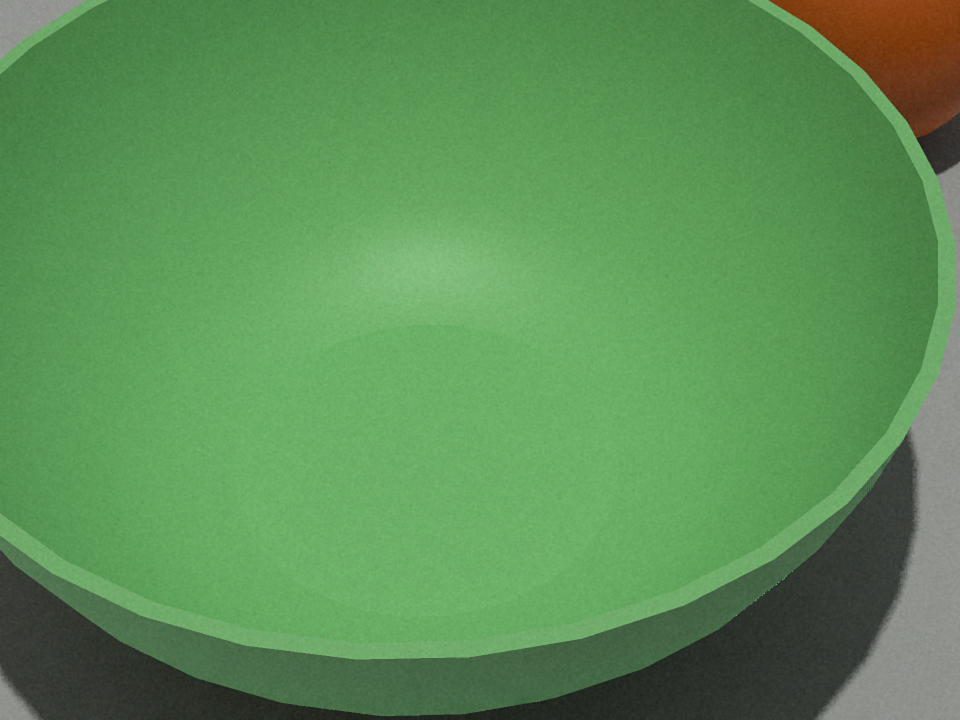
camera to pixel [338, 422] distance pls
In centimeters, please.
41.4 centimeters
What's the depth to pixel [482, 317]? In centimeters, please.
43.3 centimeters
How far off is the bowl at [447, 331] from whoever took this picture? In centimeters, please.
43.2 centimeters
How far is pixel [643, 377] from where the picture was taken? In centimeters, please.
41.8 centimeters
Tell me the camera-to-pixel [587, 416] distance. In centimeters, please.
41.4 centimeters
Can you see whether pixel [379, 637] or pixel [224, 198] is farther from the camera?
pixel [224, 198]
